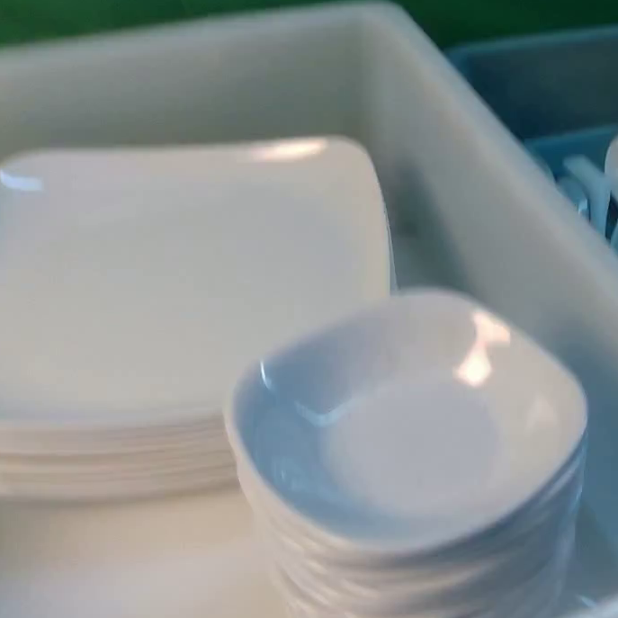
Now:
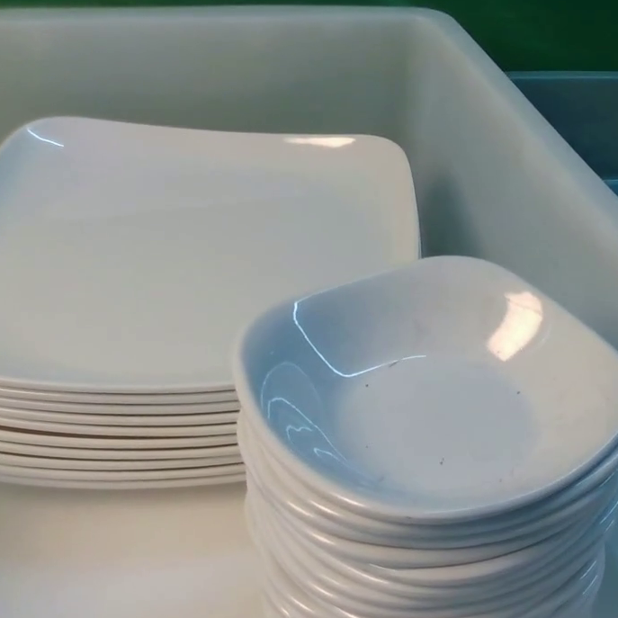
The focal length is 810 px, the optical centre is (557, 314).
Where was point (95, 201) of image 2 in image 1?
[83, 235]
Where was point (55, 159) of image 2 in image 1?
[38, 196]
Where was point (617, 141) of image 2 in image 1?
[578, 98]
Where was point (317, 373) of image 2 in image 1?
[305, 413]
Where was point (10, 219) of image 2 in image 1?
[7, 265]
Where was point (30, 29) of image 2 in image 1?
out of view
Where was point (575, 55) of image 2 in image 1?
[527, 18]
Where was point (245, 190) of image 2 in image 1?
[221, 205]
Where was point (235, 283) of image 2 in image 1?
[223, 304]
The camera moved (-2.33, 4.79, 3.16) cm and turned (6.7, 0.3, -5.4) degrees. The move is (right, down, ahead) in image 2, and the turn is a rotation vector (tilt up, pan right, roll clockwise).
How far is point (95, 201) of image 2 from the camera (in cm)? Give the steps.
In image 1: (83, 235)
Lens distortion: small
Without the rotation = (83, 235) rotated by (-6.7, -0.3, 5.4) degrees = (86, 286)
Parallax in y = 286 - 201 = 85 px
Pixels from centre = 286 - 314 = -28 px
Depth = (focal length * move down - pixels from centre * move ahead) / parallax = (810 * 4.79 - (-28) * 3.16) / 85 = (3879.9 - (-88.48)) / 85 = 3968.38 / 85 = 46.7 cm
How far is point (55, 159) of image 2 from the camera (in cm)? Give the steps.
In image 1: (38, 196)
Lens distortion: small
Without the rotation = (38, 196) rotated by (-6.7, -0.3, 5.4) degrees = (48, 243)
Parallax in y = 243 - 159 = 84 px
Pixels from centre = 243 - 314 = -71 px
Depth = (focal length * move down - pixels from centre * move ahead) / parallax = (810 * 4.79 - (-71) * 3.16) / 84 = (3879.9 - (-224.36)) / 84 = 4104.26 / 84 = 48.9 cm
